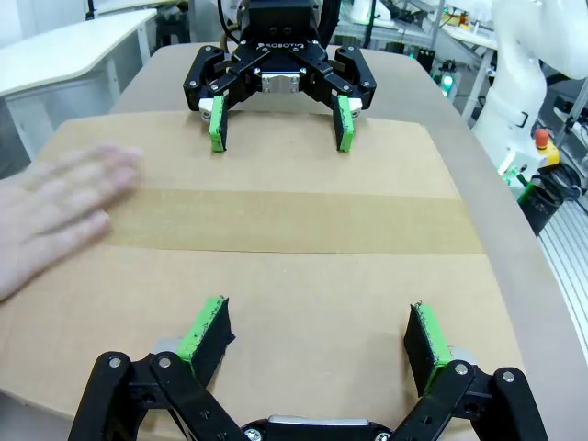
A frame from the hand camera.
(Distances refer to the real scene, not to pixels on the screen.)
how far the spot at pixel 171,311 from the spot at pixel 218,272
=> 3.3cm
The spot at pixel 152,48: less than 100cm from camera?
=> no
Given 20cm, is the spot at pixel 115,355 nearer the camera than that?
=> yes
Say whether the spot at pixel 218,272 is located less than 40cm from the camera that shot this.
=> yes
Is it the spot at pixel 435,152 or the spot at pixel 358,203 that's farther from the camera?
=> the spot at pixel 435,152
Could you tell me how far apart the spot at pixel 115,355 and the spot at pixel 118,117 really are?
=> 24.7cm
